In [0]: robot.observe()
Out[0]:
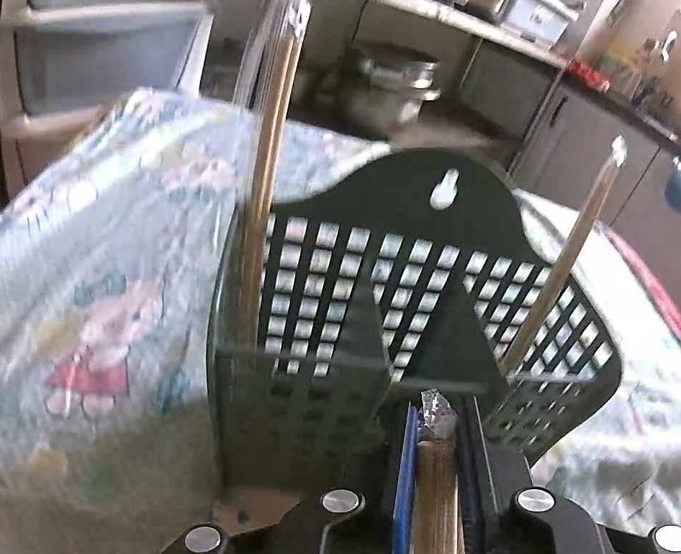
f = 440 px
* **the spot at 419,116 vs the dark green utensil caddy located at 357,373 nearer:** The dark green utensil caddy located at 357,373.
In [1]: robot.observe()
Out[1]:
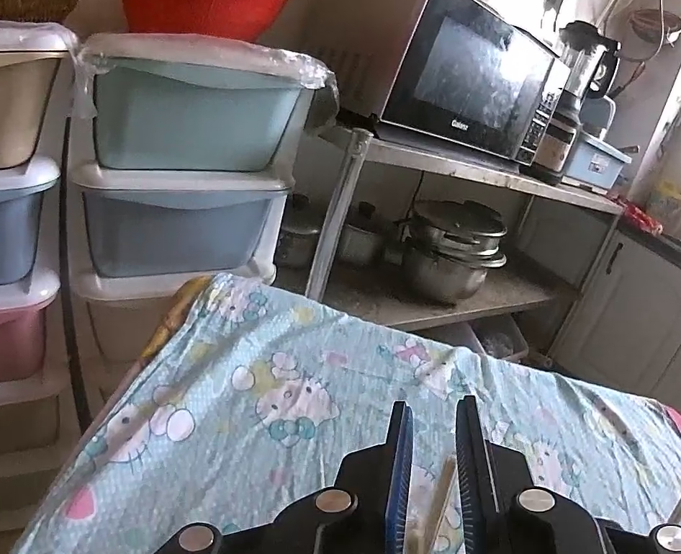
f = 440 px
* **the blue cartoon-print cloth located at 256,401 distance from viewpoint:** 41.7 centimetres.
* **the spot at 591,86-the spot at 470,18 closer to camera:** The spot at 470,18.
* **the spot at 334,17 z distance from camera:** 75.0 centimetres.
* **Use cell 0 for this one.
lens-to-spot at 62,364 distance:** 22.6 centimetres.
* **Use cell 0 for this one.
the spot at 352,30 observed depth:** 114.5 centimetres.
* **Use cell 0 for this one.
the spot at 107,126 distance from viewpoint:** 43.7 centimetres.
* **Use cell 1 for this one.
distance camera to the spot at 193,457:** 33.8 centimetres.
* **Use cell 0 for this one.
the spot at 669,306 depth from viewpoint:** 49.8 centimetres.
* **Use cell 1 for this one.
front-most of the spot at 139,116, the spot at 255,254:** The spot at 139,116.
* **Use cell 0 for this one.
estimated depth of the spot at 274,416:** 16.1 centimetres.
